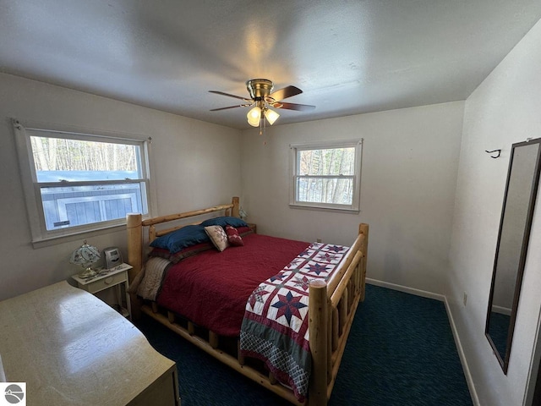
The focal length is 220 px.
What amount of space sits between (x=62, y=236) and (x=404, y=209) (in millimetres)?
3909

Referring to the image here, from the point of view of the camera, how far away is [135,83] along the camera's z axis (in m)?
1.98

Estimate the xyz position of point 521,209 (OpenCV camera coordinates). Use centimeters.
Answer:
(142, 4, 123)

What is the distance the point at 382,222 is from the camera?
3084 mm

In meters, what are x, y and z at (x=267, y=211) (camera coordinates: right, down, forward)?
(-0.06, 0.17, 4.05)

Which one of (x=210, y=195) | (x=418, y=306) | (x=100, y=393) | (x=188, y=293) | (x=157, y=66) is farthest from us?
(x=210, y=195)

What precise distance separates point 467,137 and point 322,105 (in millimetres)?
1589

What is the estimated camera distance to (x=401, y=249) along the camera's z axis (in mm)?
2996

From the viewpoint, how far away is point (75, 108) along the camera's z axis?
2.13 m

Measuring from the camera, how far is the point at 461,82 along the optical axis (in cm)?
201

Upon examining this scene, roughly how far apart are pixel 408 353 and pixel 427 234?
1.47 metres

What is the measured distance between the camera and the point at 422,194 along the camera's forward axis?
279 centimetres

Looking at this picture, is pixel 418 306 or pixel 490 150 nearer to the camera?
pixel 490 150

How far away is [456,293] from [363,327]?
105 centimetres

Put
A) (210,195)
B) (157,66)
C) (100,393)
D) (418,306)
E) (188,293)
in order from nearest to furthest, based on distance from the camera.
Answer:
(100,393) < (157,66) < (188,293) < (418,306) < (210,195)

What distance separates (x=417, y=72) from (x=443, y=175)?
4.70ft

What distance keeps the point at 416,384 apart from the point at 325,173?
260cm

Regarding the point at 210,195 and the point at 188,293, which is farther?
the point at 210,195

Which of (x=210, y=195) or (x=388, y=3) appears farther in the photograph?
(x=210, y=195)

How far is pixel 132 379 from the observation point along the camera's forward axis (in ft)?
3.24

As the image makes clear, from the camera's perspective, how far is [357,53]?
4.99 feet

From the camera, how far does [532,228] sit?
1129 mm

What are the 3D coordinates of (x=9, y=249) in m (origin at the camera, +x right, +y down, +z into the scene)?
(-2.19, 0.39, 1.82)
